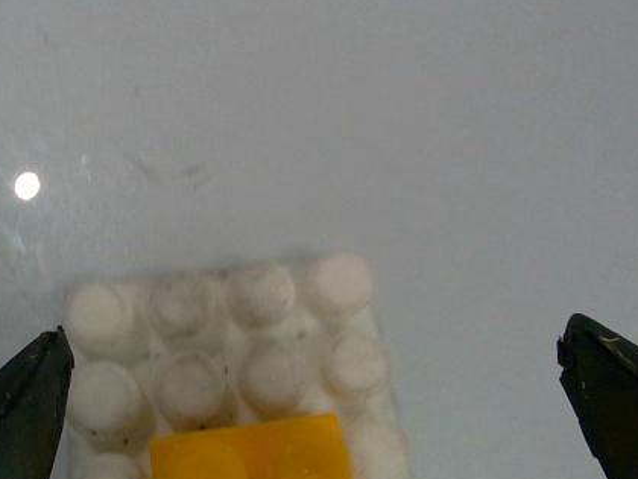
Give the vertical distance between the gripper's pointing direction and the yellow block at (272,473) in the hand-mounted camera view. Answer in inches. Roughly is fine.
3 inches down.
